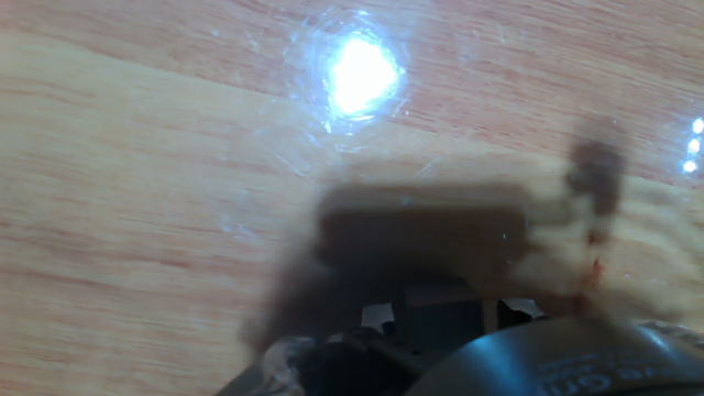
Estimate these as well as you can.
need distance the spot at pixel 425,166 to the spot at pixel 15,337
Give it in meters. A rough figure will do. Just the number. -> 0.20
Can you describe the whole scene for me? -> A light wood-grain surface fills most of the view, with a bright glare spot near the top and a few smaller reflections at the right edge. Dark gripper hardware pokes in along the bottom and casts a blurry shadow on the wood. I don't see any separate objects lying on the surface.
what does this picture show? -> It's a wrist-camera view of a shiny wooden tabletop with part of a dark gripper and its shadow at the bottom.
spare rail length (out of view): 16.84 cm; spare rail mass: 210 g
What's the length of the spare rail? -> The spare rail is 16.84 cm long.
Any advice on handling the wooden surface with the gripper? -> Keep contact light so the gripper doesn't scratch the shiny finish.
